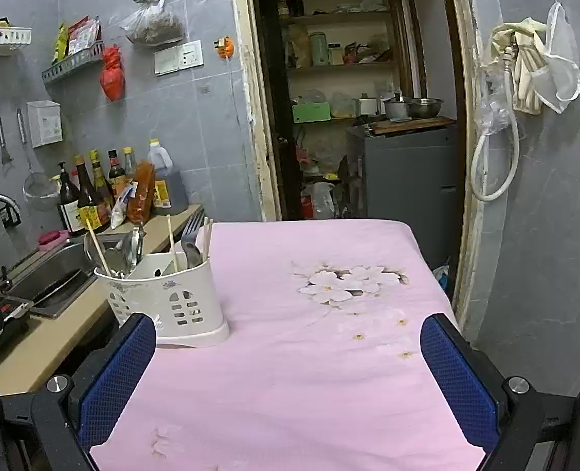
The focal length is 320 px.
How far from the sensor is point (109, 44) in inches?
33.21

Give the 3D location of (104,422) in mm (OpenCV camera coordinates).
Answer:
(-51, 52, 65)

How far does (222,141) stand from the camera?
3.184 ft

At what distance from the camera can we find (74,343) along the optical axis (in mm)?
439

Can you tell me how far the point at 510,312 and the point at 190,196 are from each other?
121.2 centimetres

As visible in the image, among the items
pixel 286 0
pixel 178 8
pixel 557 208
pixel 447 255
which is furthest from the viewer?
pixel 286 0

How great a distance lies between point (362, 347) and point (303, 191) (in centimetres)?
166.1

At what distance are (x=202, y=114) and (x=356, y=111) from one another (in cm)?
140.3

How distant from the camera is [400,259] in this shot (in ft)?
1.93

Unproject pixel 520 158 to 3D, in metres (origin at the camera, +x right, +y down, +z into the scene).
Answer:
(0.730, -0.237, 0.784)

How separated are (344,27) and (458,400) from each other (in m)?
2.41

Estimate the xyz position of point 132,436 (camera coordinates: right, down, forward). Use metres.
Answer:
(-0.174, 0.228, 0.268)

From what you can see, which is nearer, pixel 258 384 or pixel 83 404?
pixel 83 404

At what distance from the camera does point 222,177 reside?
1.02 meters

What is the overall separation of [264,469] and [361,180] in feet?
4.38

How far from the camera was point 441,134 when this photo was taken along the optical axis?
4.051 ft

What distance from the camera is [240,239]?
2.315ft

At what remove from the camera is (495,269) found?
3.352ft

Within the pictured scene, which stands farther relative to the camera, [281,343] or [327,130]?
[327,130]

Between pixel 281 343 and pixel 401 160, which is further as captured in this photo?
pixel 401 160

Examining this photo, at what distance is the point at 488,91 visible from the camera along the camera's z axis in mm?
783

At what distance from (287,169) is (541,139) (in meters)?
1.35

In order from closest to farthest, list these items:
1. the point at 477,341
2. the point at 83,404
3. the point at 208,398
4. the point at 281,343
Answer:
the point at 83,404 < the point at 208,398 < the point at 281,343 < the point at 477,341
